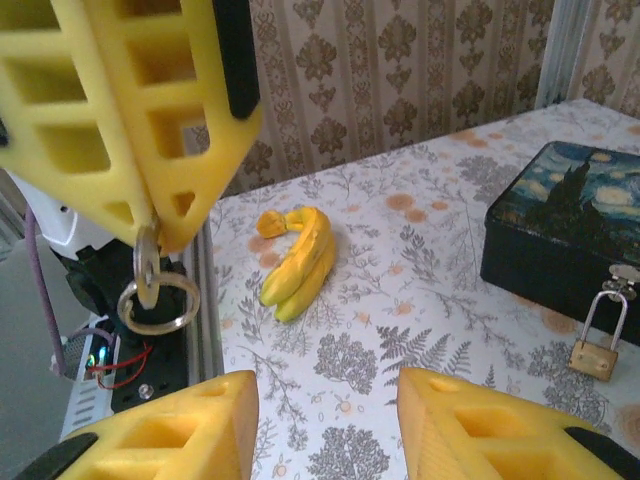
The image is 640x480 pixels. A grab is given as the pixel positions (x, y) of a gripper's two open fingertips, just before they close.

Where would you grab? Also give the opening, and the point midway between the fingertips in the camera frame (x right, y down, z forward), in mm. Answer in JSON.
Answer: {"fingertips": [[279, 258], [351, 240]], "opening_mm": 86, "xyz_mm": [-8, 11, 451]}

